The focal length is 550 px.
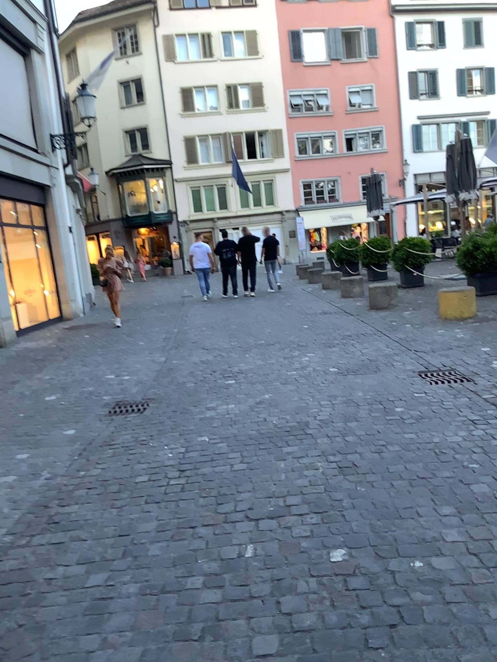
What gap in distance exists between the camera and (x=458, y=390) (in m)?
4.53

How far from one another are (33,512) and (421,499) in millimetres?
2078

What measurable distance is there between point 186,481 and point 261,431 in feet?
2.89

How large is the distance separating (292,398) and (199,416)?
0.81 m

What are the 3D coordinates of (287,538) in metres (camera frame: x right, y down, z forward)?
(0.18, 0.95, 2.44)

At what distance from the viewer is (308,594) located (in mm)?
2025

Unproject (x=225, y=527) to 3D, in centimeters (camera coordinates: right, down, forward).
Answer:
(-10, 96, 260)

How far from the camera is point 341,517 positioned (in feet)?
8.42

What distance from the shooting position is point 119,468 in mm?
3568

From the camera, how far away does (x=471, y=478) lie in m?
2.85

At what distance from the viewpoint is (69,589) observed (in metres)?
2.26

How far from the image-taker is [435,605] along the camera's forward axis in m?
1.90

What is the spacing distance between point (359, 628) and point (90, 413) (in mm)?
3564

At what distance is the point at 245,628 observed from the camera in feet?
6.23

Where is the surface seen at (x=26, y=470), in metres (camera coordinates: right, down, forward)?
(-1.49, 0.99, 3.70)

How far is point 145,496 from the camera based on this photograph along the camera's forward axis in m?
3.07

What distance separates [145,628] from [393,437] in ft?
6.88
